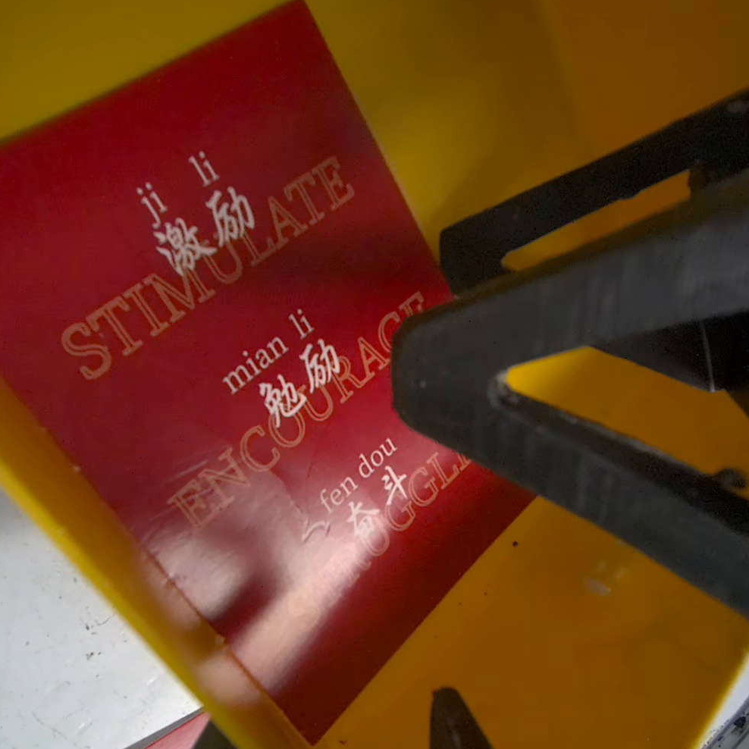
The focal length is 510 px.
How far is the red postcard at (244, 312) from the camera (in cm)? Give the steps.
True size ~ 14.0 cm
Edge pixels: (83, 106), (455, 582)
Apparent size = sqrt((455 - 83)**2 + (582 - 106)**2) = 604 px
Depth = focal length * true size / apparent size = 510 * 14.0 / 604 = 11.8 cm
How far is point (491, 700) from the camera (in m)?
0.13
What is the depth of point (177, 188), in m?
0.10
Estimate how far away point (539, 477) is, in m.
0.07
